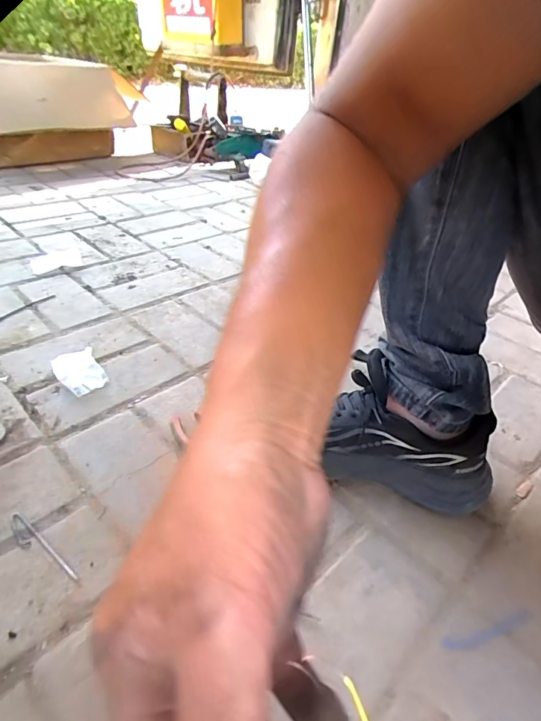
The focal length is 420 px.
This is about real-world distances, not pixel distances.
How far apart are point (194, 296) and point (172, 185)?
0.799 m

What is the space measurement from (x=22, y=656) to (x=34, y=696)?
1.26 inches

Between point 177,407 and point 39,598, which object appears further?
point 177,407

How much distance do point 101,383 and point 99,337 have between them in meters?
0.120

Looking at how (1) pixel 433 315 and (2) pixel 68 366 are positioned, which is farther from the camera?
(2) pixel 68 366

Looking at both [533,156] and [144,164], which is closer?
[533,156]

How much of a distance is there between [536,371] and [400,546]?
1.465ft

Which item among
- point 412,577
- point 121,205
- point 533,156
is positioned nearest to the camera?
point 533,156

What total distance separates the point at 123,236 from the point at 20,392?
22.09 inches

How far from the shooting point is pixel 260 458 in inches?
5.29

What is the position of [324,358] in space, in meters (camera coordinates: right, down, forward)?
(0.024, -0.001, 0.184)

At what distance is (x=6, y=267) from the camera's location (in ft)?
2.606

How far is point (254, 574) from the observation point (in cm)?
10.9

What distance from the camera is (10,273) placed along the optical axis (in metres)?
0.779

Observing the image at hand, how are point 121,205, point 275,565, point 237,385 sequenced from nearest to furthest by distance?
point 275,565
point 237,385
point 121,205

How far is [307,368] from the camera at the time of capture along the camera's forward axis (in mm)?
173

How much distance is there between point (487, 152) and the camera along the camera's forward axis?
30.6 cm

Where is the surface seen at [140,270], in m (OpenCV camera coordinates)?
(-0.260, -0.181, 0.847)

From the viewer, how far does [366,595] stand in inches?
14.76

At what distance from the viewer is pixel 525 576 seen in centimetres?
40.6

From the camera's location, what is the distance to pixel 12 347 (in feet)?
1.996

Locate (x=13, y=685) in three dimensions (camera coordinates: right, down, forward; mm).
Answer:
(-183, 231, 295)

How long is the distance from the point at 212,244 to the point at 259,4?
117.5 centimetres
